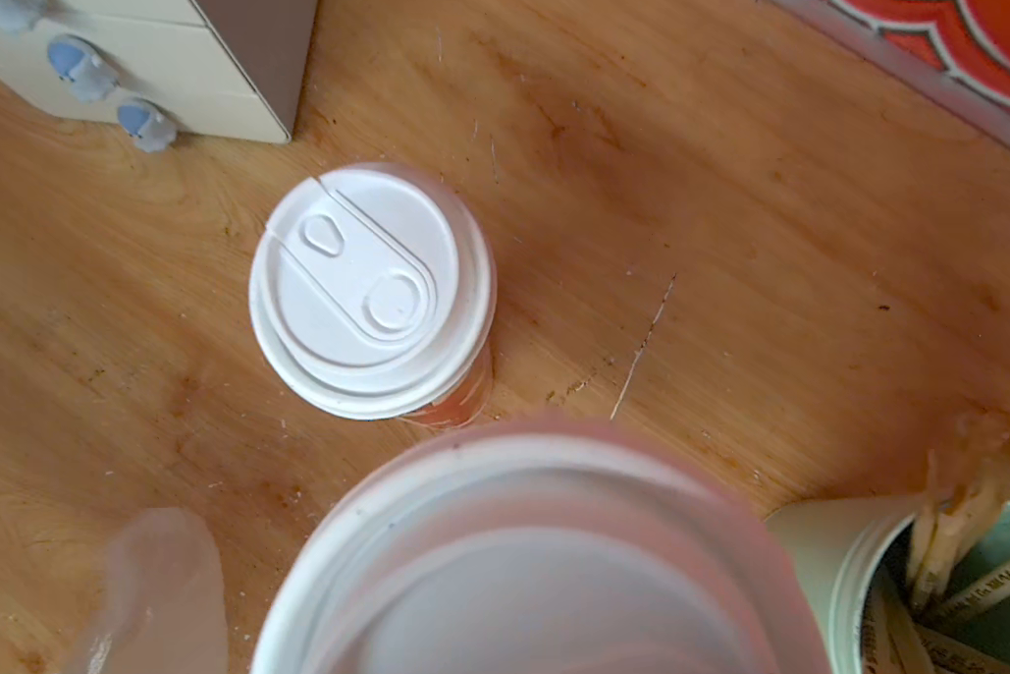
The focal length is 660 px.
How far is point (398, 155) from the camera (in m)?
0.437
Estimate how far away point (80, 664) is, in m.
0.390
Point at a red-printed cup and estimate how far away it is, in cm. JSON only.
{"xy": [375, 268], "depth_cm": 23.4}
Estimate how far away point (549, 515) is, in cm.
8.8
